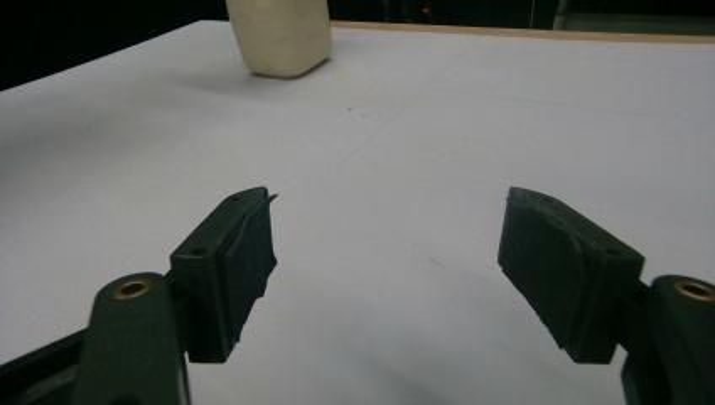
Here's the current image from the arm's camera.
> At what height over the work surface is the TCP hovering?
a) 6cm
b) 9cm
a) 6cm
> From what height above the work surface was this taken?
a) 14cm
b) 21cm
a) 14cm
